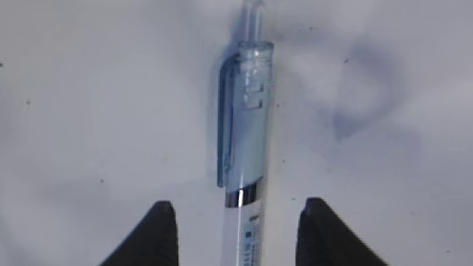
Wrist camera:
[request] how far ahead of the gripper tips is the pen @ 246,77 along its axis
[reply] 3.1 centimetres.
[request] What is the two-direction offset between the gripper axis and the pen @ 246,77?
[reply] Right: 0.4 centimetres, up: 2.6 centimetres.
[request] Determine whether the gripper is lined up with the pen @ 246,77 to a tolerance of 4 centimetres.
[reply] Yes.
